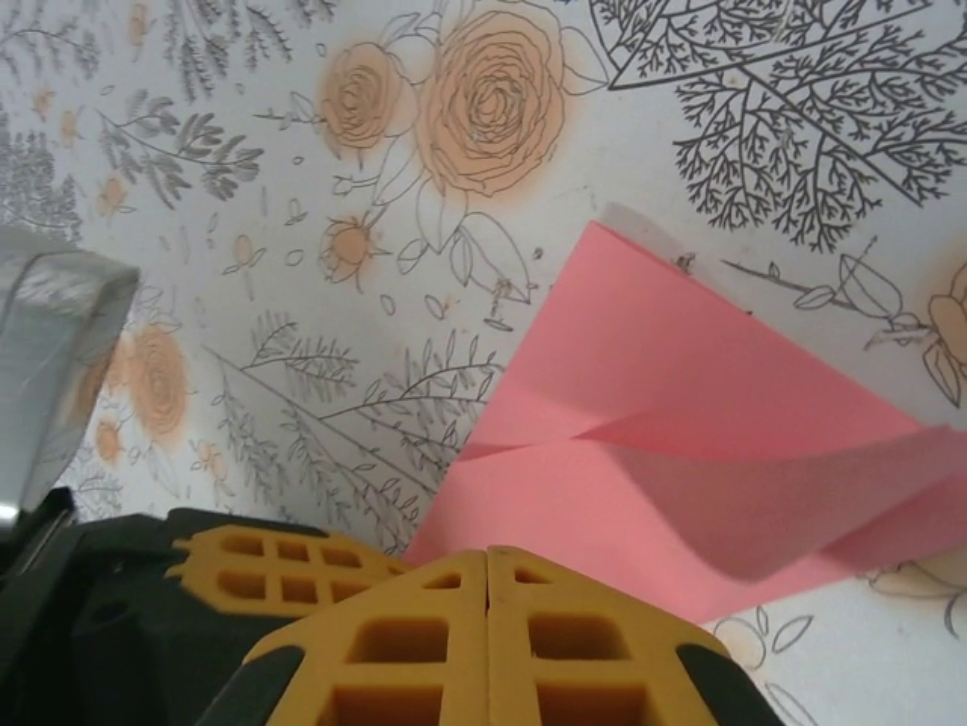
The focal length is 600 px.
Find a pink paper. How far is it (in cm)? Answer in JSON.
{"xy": [667, 449], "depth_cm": 11.6}
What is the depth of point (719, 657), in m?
0.062
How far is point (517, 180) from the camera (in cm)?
13.0
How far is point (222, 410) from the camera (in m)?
0.205
